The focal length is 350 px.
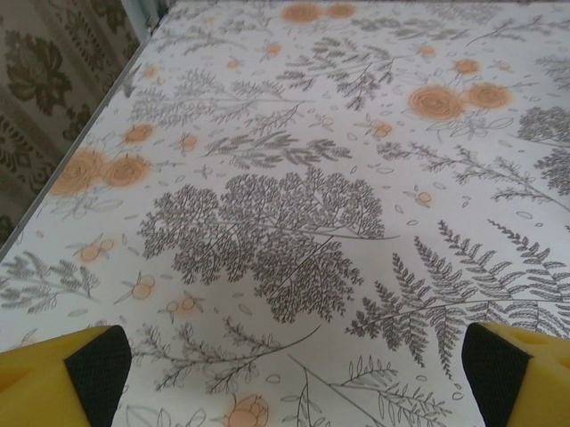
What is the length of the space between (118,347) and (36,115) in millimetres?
310

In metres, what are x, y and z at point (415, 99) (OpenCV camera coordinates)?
(0.101, -0.091, 0.273)

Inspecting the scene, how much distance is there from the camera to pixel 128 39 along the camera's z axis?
417mm

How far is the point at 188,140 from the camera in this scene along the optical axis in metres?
0.27

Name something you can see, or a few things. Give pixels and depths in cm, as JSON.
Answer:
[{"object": "patterned wall", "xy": [36, 80], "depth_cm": 30.5}]

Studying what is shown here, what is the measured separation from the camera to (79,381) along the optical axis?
2.93 inches

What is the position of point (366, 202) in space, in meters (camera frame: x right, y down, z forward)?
(0.051, -0.008, 0.224)

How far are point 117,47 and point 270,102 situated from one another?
23.9cm

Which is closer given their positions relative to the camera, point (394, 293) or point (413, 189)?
point (394, 293)

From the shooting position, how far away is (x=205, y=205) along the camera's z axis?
23.3 cm

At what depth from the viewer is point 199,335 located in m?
0.19

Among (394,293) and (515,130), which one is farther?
(515,130)

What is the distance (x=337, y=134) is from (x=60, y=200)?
0.678 ft

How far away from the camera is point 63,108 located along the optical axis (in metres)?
0.34

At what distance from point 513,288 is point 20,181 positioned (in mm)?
378

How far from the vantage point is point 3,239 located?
0.912 feet

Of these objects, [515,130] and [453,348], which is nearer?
[453,348]

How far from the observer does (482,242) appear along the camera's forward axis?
20.2 cm
